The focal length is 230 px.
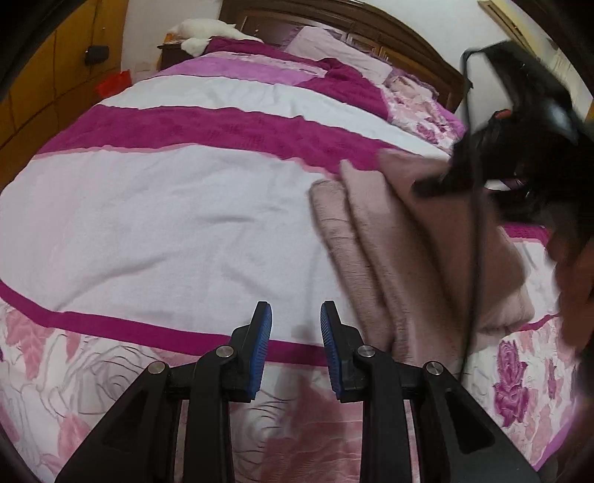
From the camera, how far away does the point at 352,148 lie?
326mm

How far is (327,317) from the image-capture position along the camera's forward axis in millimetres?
102

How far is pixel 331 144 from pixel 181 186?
229 mm

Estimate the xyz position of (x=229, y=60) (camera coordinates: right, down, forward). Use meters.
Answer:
(-0.282, -0.781, 0.676)

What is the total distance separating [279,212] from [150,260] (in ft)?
0.366

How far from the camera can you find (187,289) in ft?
0.433

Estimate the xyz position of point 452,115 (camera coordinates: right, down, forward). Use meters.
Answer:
(0.596, -0.512, 0.615)

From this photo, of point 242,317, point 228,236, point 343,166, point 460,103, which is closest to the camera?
point 242,317

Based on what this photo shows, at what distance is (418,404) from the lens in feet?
0.185

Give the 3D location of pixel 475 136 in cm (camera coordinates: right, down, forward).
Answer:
(9.4, -5.9, 8.2)

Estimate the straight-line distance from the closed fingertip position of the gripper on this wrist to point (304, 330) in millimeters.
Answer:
19

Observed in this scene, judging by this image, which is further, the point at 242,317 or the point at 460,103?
the point at 460,103

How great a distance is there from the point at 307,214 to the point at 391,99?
0.748m

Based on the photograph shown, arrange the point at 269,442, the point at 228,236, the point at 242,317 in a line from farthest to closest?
the point at 228,236, the point at 242,317, the point at 269,442

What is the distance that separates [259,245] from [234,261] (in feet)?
0.078

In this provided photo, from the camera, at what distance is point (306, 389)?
0.116 meters

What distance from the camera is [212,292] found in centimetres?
13.6

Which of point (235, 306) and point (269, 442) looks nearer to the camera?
point (269, 442)

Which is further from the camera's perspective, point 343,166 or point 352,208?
point 343,166

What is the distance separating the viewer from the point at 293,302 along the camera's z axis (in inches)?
5.84

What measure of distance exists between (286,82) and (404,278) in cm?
65.1

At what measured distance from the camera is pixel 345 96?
1.676ft

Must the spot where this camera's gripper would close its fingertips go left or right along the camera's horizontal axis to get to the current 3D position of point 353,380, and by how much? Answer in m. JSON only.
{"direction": "right", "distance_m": 0.019}

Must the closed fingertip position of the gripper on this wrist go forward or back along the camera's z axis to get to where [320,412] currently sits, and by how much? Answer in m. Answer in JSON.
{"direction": "back", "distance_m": 0.022}

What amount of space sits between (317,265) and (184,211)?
11.4cm

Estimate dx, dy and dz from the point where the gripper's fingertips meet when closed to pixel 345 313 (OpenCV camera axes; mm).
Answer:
(34, 10, 22)

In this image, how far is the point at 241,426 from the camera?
0.093m
